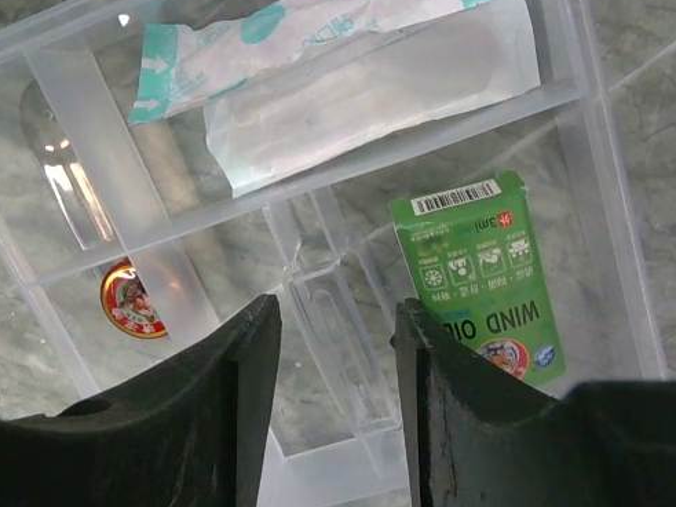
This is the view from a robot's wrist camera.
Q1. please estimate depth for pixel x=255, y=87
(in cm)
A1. The camera is 14.2 centimetres from pixel x=255, y=87.

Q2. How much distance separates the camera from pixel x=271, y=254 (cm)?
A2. Maybe 16.4 centimetres.

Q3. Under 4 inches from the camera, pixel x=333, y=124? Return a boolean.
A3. False

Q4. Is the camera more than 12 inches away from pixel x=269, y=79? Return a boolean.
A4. False

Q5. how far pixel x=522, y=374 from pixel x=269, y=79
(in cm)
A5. Looks like 10.5 centimetres.

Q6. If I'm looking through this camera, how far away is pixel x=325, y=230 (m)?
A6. Around 0.160 metres.

